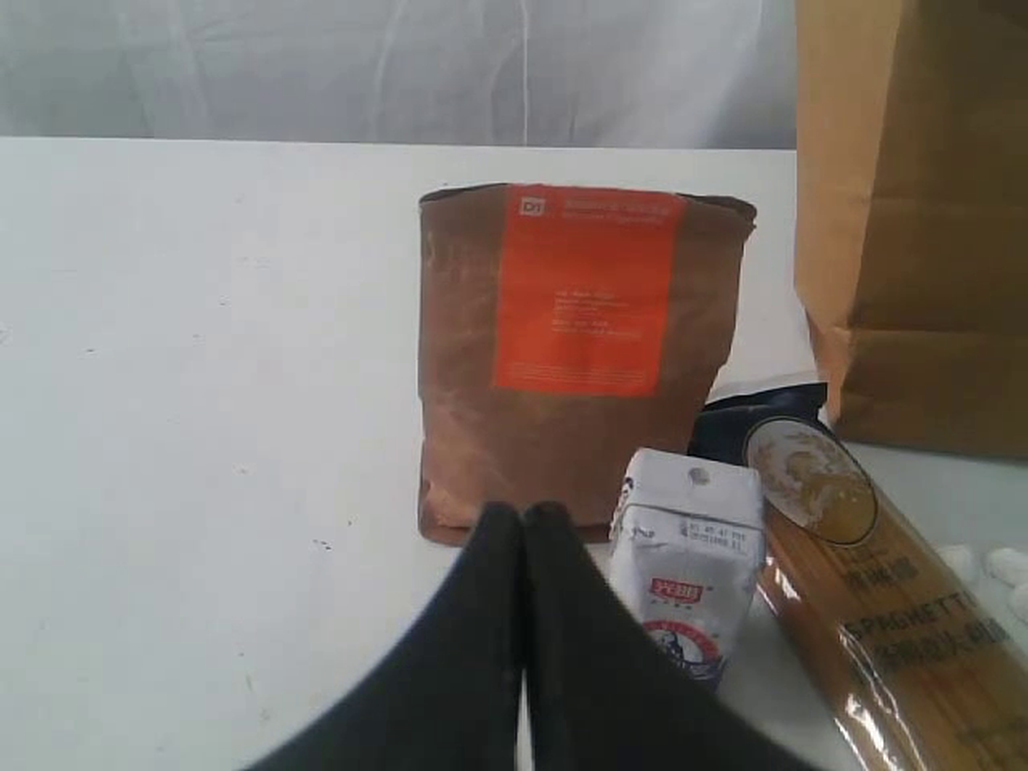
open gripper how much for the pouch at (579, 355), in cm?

About 12.0 cm.

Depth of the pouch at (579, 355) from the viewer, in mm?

Maybe 308 mm.

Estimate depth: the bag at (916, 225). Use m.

Somewhere near 0.356 m.

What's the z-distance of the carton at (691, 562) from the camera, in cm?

I'd say 25.2 cm.

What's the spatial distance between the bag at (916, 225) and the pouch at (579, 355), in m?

Somewhere around 0.171 m.

